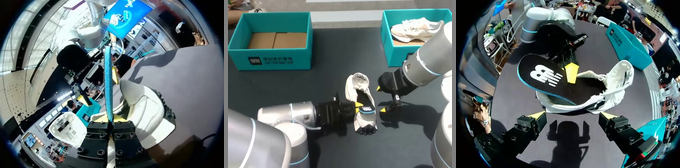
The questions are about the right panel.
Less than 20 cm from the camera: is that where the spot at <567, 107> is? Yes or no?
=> yes
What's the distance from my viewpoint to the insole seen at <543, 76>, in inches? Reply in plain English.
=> The range from the camera to the insole seen at <543, 76> is 4.0 in.
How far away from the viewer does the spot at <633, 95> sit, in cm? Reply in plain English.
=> The estimated depth of the spot at <633, 95> from the camera is 28.7 cm.
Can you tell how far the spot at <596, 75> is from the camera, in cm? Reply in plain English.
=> The spot at <596, 75> lies at roughly 16.0 cm from the camera.
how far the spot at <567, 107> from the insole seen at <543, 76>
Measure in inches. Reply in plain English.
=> The real-world distance between the spot at <567, 107> and the insole seen at <543, 76> is approximately 3.2 in.
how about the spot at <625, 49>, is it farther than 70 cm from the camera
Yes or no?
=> no
